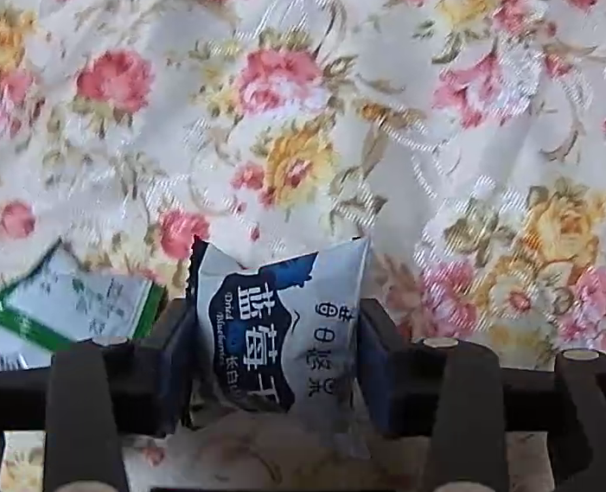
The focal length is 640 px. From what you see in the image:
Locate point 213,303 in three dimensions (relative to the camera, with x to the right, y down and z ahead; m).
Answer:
(-0.019, 0.012, 0.136)

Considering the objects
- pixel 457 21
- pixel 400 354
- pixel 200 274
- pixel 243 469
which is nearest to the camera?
pixel 400 354

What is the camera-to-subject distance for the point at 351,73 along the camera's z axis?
199 millimetres

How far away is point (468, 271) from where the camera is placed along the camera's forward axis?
0.188 metres

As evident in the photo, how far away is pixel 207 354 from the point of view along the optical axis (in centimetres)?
13.4

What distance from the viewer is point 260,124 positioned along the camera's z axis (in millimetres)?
199

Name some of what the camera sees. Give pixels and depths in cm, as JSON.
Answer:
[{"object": "blue packet", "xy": [277, 334], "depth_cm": 13.4}]

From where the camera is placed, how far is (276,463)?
0.591 ft

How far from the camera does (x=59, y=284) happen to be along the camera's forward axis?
0.576 ft

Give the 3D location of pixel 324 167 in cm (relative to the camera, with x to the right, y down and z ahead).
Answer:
(0.6, -2.3, 18.8)

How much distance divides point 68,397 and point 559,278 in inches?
5.96

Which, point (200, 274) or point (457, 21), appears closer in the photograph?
point (200, 274)

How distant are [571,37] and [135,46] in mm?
148

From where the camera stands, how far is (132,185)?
0.196m

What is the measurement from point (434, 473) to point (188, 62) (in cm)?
16.8

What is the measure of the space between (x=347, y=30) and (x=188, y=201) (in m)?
0.077

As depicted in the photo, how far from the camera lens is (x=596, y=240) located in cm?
18.6

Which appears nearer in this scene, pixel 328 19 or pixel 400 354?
pixel 400 354
